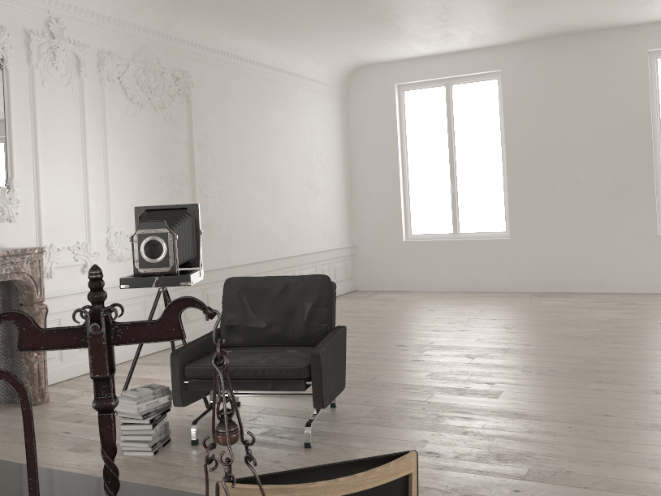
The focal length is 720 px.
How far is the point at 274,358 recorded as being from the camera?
4.46 meters

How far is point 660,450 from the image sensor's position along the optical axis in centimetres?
414

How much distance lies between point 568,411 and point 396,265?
7.21 m

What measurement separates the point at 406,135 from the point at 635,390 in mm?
7289

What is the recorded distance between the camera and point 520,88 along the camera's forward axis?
11.0 meters

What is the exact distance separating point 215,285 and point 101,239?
6.50 ft

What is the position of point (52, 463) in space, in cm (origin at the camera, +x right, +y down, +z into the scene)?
(-166, 128, 430)

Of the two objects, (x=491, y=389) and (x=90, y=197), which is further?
(x=90, y=197)

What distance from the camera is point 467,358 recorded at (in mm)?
6699

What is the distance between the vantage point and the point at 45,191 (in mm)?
6267

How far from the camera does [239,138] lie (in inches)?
361

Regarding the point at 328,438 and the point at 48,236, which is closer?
the point at 328,438

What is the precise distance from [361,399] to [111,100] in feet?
12.8

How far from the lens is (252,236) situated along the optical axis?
9.43m

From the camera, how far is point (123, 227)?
23.6 feet

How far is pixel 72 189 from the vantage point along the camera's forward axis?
21.5ft

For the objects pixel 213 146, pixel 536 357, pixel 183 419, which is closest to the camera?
pixel 183 419

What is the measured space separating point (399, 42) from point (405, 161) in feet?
7.37

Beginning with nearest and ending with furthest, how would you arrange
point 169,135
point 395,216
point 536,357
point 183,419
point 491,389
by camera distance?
point 183,419 < point 491,389 < point 536,357 < point 169,135 < point 395,216

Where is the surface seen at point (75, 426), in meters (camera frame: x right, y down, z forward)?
(-1.78, 1.25, 5.03)

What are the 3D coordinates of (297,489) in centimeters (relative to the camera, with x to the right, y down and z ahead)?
(-8, 60, 182)

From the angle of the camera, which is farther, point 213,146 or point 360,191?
point 360,191

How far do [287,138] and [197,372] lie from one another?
20.8 ft
